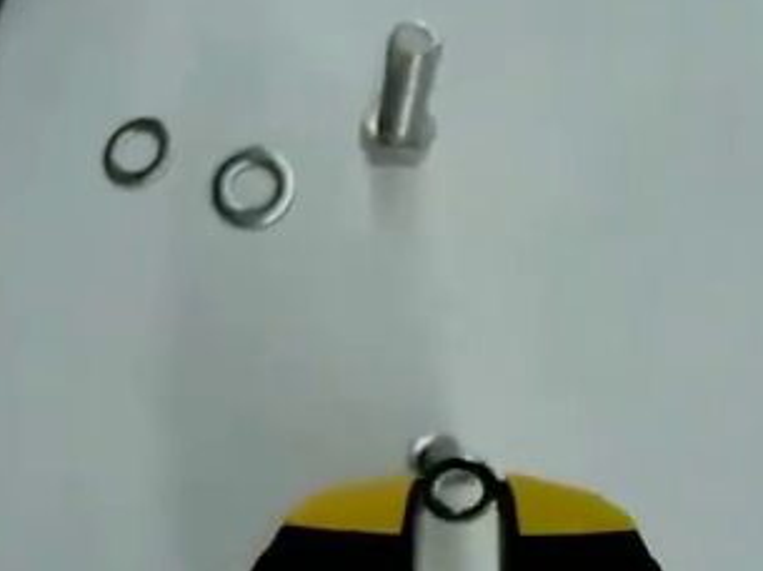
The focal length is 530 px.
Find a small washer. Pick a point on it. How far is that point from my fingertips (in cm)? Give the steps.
Where the fingertips would meet: at (460, 488), depth ≈ 12.5 cm
Small washer: at (243, 216), depth ≈ 20.8 cm
Ahead = object depth - fingertip depth = 20.8 - 12.5 = 8.3 cm
Right of the fingertips ≈ -8.7 cm
Down from the fingertips ≈ -7.4 cm
Distance = √(ahead² + right² + down²) = √(8.3² + (-8.7)² + (-7.4)²) = 14.1 cm
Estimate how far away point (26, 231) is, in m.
0.186
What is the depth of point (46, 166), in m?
0.198
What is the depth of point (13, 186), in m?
0.191
